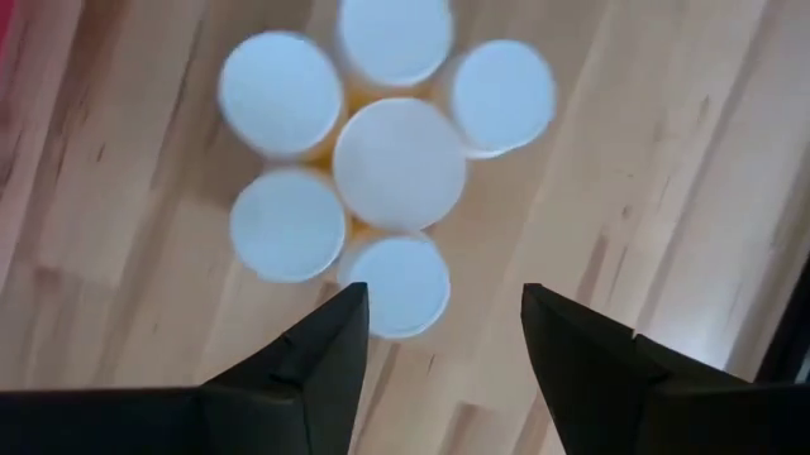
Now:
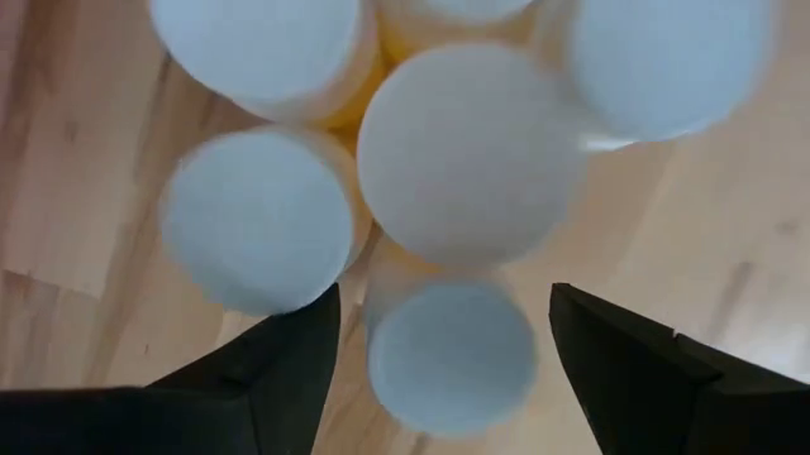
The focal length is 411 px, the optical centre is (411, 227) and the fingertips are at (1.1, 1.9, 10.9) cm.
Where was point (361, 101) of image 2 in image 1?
[333, 135]
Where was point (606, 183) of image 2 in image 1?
[503, 187]
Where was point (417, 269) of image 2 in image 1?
[372, 233]
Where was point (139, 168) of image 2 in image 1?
[157, 178]
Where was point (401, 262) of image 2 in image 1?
[362, 233]
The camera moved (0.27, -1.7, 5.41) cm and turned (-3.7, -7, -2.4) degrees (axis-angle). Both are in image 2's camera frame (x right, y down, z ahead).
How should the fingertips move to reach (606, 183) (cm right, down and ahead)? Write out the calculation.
Same point in image 1: (503, 187)
Lens distortion: small
Corrected for the turn = (503, 187) rotated by (3.7, 7, 2.4) degrees = (561, 163)
Parallax in x = 561 - 606 = -45 px
Pixels from centre = 561 - 411 = 150 px
Depth = (focal length · move right - pixels from centre · move ahead) / parallax = (411 · 0.27 - 150 · 5.41) / (-45) = (110.97 - 811.5) / (-45) = -700.53 / (-45) = 15.6 cm
Right of the camera = (x - centre x) · depth / focal length = (606 - 411) · 15.6 / 411 = 7.4 cm
Down from the camera = (y - centre y) · depth / focal length = (183 - 227) · 15.6 / 411 = -1.7 cm
From the fingertips = (right, down, depth) - fingertips = (7.4, -1.7, 15.6) - (1.1, 1.9, 10.9) = (6.3, -3.6, 4.7) cm
Would the fingertips close on that exact spot? no
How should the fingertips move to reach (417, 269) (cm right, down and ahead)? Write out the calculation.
Same point in image 1: (372, 233)
Lens distortion: small
Corrected for the turn = (372, 233) rotated by (3.7, 7, 2.4) degrees = (423, 206)
Parallax in y = 206 - 269 = -63 px
Pixels from centre = 206 - 227 = -21 px
Depth = (focal length · move down - pixels from centre · move ahead) / parallax = (411 · (-1.7) - (-21) · 5.41) / (-63) = (-698.7 - (-113.61)) / (-63) = -585.09 / (-63) = 9.3 cm
Right of the camera = (x - centre x) · depth / focal length = (417 - 411) · 9.3 / 411 = 0.1 cm
Down from the camera = (y - centre y) · depth / focal length = (269 - 227) · 9.3 / 411 = 1.0 cm
From the fingertips = (right, down, depth) - fingertips = (0.1, 1.0, 9.3) - (1.1, 1.9, 10.9) = (-1.0, -0.9, -1.6) cm
Would the fingertips close on that exact spot? maybe
